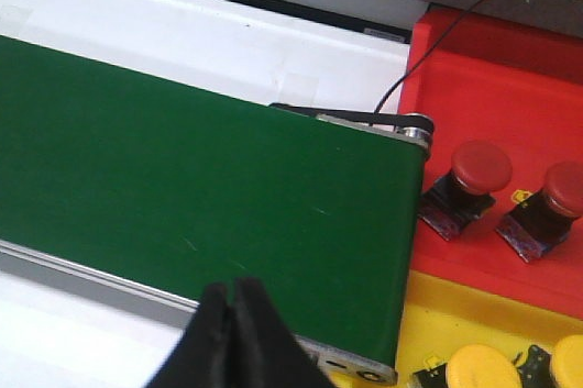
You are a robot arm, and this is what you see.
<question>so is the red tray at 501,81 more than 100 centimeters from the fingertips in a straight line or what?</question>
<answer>No</answer>
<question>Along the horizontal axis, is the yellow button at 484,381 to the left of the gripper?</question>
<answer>No</answer>
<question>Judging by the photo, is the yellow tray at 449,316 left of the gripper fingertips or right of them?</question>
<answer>Right</answer>
